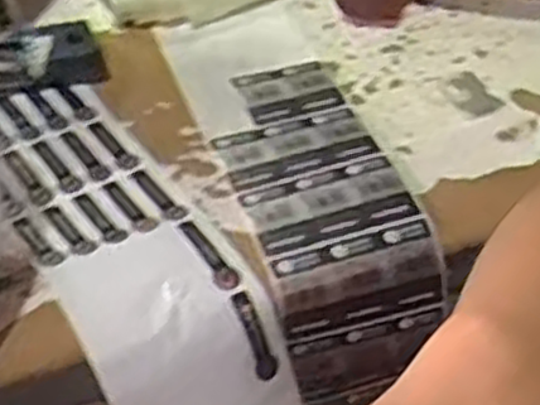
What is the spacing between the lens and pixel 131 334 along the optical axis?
1.601 ft

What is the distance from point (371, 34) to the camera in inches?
26.70

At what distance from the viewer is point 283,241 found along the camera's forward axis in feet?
1.754

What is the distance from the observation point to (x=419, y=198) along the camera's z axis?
0.561 m

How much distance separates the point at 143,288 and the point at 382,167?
6.49 inches

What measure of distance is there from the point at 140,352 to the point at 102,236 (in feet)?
0.267

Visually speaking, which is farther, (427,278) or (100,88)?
(100,88)

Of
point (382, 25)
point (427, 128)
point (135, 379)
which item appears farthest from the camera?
point (382, 25)

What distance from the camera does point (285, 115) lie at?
62.2 centimetres

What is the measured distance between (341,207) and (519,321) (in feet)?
1.102

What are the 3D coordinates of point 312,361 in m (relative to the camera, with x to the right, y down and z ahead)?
(0.025, 0.093, 0.544)

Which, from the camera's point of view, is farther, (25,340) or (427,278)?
(427,278)

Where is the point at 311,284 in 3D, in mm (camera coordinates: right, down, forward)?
(23, 46, 520)

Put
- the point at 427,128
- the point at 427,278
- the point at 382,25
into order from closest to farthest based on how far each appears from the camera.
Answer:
the point at 427,278 < the point at 427,128 < the point at 382,25

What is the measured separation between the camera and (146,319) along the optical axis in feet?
1.619

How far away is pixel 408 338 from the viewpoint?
0.557 meters

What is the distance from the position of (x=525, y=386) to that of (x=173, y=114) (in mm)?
445

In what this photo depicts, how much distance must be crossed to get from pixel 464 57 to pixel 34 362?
37.4 centimetres

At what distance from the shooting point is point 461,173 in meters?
0.594

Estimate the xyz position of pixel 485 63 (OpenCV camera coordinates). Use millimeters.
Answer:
(153, -99, 665)

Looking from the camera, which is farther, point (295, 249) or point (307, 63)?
point (307, 63)

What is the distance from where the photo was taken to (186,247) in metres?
0.527

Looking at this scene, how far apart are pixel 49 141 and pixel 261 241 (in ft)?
0.524
